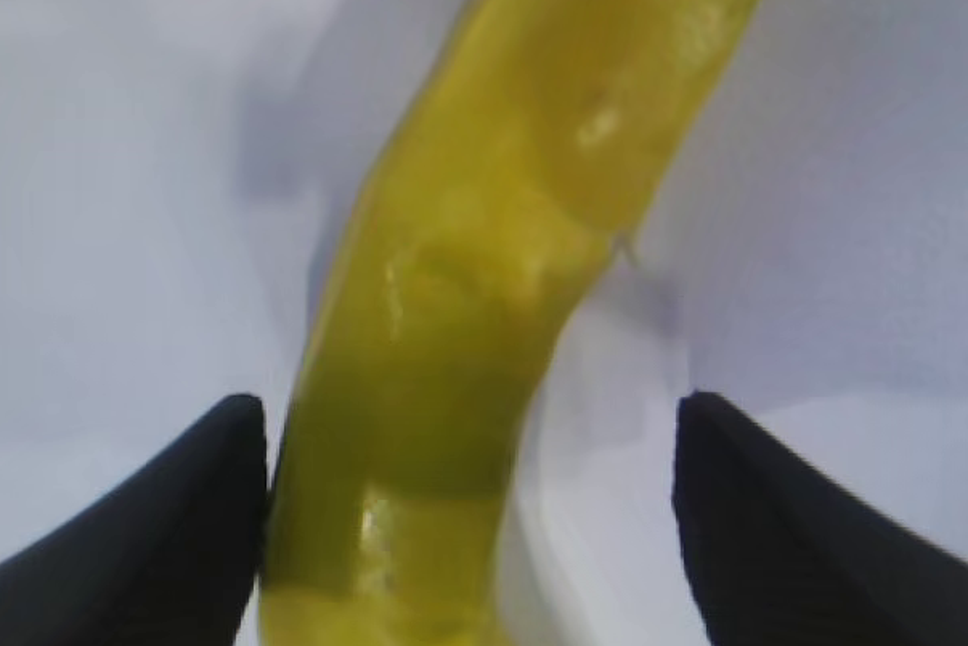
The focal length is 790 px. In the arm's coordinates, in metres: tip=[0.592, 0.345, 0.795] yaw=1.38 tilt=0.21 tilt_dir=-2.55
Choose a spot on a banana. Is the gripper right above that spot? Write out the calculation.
Banana: at (504, 235)
Going straight down, the gripper lands at: (470, 450)
Gap right in the picture ≈ 0.005 m
Gap up in the picture ≈ 0.036 m
Picture right, in the arm's axes = (cos(yaw), sin(yaw)) = (cos(1.38), sin(1.38)) = (0.190, 0.982)
Picture up, in the arm's axes = (-sin(yaw), cos(yaw)) = (-0.982, 0.190)
Move = gap right × picture right + gap up × picture up = 0.005 × (0.190, 0.982) + 0.036 × (-0.982, 0.190) = (-0.034, 0.012) m
New position = tip + move = (0.592, 0.345) + (-0.034, 0.012) = (0.558, 0.357) m
Distance to move = √((-0.034)² + 0.012²) = 0.036 m
Lined up (within 0.02 m)? 0.036 ≥ 0.02, so no
